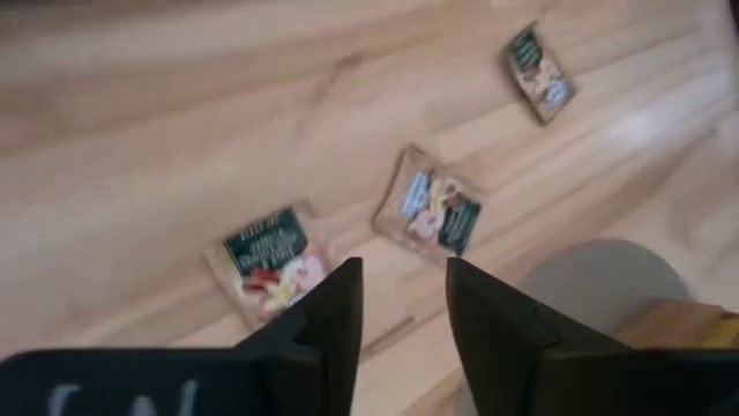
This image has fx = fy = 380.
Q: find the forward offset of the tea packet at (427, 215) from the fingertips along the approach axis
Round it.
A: Estimated 15 cm.
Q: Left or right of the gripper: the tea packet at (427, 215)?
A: Right, that's it.
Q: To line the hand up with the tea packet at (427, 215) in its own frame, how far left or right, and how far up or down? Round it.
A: It's 3 cm to the right and 4 cm down.
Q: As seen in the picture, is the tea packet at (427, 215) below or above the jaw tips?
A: In the picture, the tea packet at (427, 215) is above the jaw tips.
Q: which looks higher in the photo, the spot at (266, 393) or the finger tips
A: In the photo, the finger tips appear higher than the spot at (266, 393).
